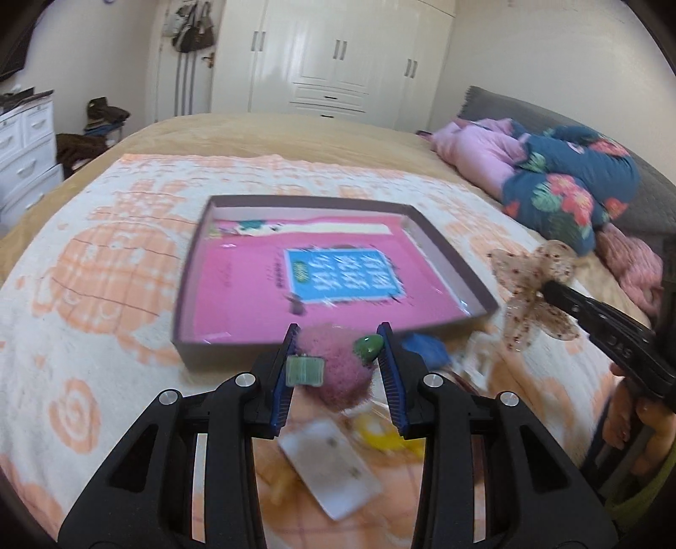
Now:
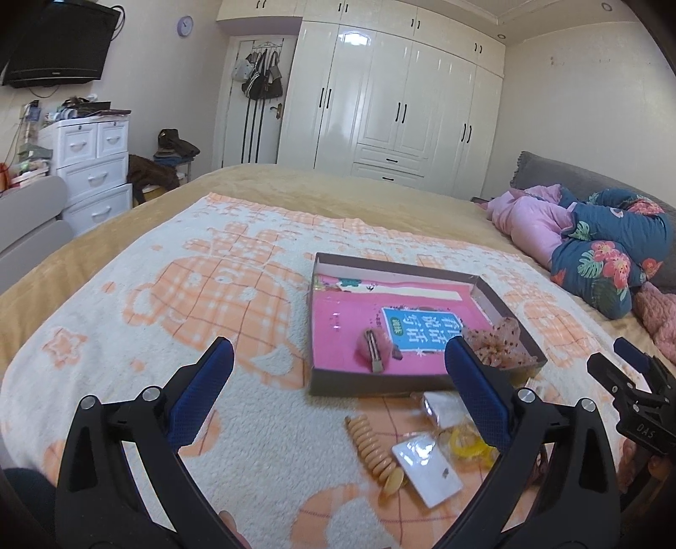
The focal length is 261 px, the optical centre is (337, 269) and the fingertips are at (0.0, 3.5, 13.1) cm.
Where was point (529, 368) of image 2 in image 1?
[474, 319]
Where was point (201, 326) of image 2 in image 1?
[90, 304]
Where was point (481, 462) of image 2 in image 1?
[406, 453]
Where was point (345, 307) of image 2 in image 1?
[241, 255]
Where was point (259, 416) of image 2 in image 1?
[133, 402]
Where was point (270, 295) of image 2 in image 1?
[158, 253]
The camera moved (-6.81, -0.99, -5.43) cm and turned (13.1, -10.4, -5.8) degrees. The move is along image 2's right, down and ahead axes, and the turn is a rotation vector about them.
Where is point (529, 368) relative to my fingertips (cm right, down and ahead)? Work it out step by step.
Match in image 1: (474, 319)
Lens distortion: too large to triangulate
Depth by eye ~ 23.2 cm
Right of the camera ~ 22.9 cm
Down from the camera ~ 11.9 cm
From the fingertips = (right, down, depth) - fingertips = (22.9, 11.9, 23.2) - (0.0, 3.5, 13.1) = (22.9, 8.4, 10.1) cm
Would closing now pinch that exact spot? no
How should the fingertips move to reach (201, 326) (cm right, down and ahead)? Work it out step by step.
Match in image 1: (90, 304)
Lens distortion: too large to triangulate
Depth by eye ~ 25.8 cm
Right of the camera ~ -15.2 cm
Down from the camera ~ 6.4 cm
From the fingertips = (right, down, depth) - fingertips = (-15.2, 6.4, 25.8) - (0.0, 3.5, 13.1) = (-15.2, 2.9, 12.7) cm
Would closing now pinch that exact spot? no
